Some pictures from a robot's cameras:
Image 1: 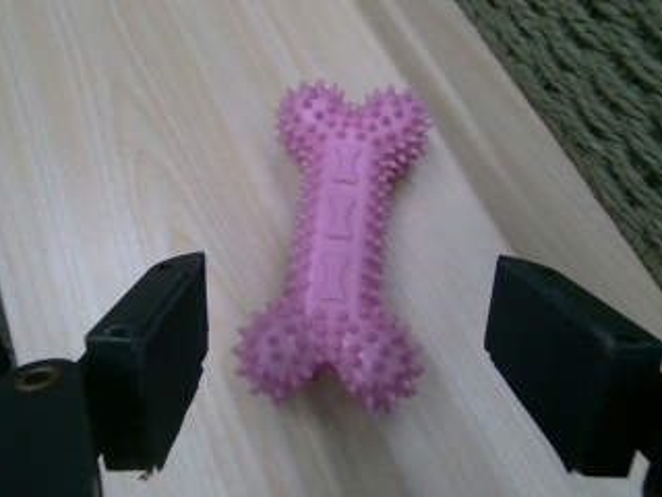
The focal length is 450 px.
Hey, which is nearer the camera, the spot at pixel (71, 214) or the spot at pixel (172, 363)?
The spot at pixel (172, 363).
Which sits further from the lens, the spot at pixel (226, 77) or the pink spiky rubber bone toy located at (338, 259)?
The spot at pixel (226, 77).
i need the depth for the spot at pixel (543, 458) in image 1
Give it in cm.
15.3 cm.
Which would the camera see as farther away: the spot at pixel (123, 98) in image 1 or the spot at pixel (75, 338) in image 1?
The spot at pixel (123, 98) in image 1.
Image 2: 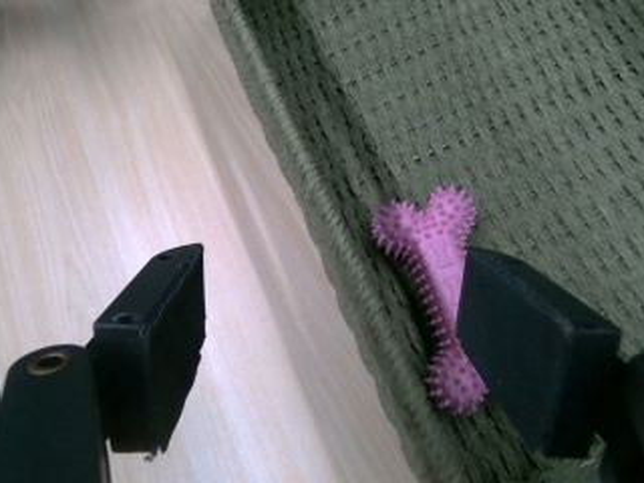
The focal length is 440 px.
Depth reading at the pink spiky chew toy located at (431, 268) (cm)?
23.6 cm.
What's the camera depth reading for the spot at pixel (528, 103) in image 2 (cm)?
29.0 cm.
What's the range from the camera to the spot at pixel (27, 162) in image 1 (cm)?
18.4 cm.
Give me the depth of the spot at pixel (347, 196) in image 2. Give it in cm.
28.1 cm.
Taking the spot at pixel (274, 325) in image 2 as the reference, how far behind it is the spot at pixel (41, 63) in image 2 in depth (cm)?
7.4 cm.
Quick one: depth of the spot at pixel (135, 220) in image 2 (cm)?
29.6 cm.
